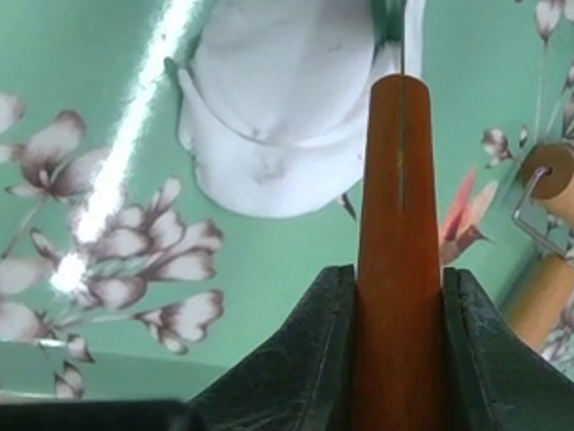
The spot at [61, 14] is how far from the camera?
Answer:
252 millimeters
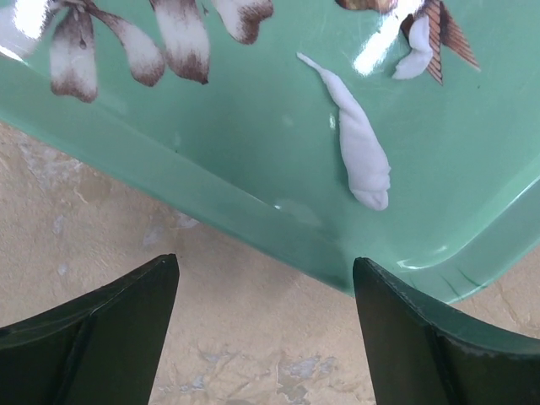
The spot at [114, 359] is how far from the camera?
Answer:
95 millimeters
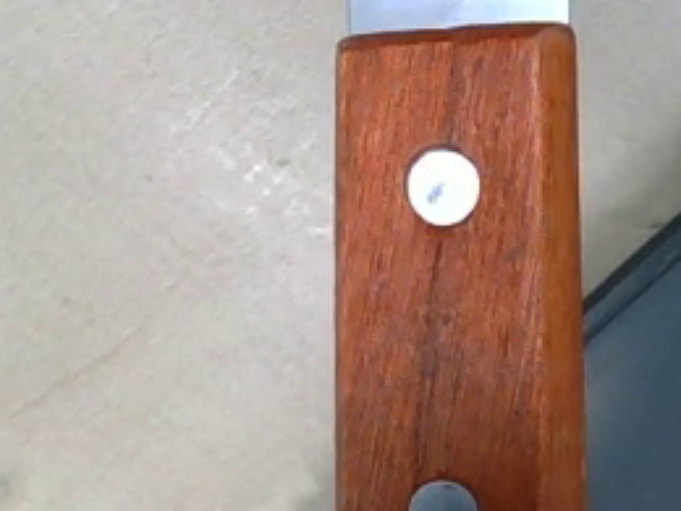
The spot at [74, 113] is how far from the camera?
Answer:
259 millimeters
